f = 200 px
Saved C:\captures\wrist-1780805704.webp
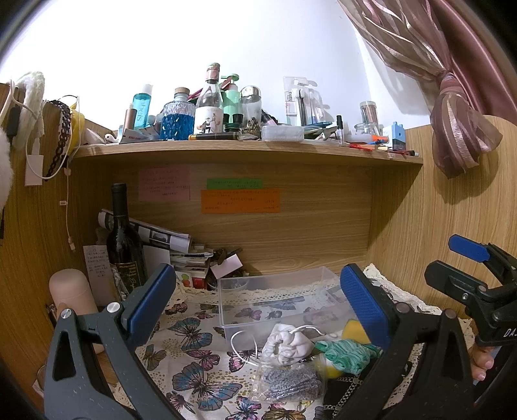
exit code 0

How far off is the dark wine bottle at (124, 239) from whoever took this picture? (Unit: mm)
Depth: 279 mm.

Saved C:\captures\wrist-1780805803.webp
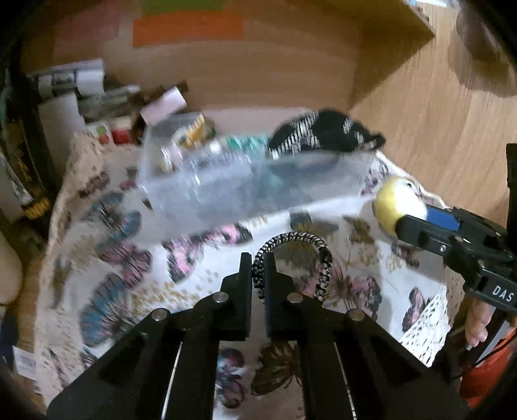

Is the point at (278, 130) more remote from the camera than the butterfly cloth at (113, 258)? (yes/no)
Yes

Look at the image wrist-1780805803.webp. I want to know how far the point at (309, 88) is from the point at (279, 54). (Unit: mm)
It's about 115 mm.

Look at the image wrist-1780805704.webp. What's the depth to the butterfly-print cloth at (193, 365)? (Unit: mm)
Estimated at 220 mm.

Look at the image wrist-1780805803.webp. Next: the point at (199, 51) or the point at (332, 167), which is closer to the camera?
It looks like the point at (332, 167) is nearer.

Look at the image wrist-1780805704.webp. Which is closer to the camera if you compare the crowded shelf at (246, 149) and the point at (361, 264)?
The closer one is the crowded shelf at (246, 149).

